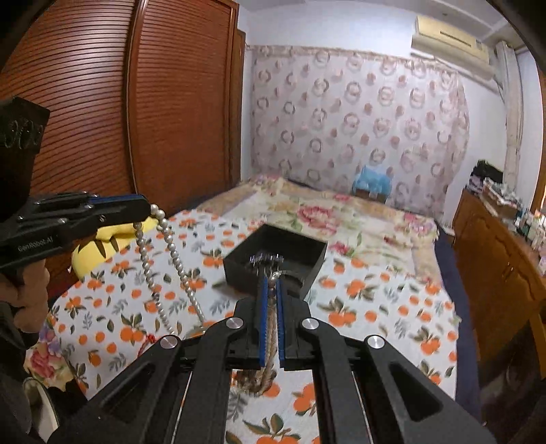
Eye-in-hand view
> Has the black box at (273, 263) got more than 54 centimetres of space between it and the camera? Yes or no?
No
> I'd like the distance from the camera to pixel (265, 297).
About 9.8 centimetres from the camera.
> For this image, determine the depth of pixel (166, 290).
The camera is 31.8 centimetres from pixel (166, 290).
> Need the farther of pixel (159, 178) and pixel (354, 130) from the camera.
Pixel (354, 130) is the farther one.
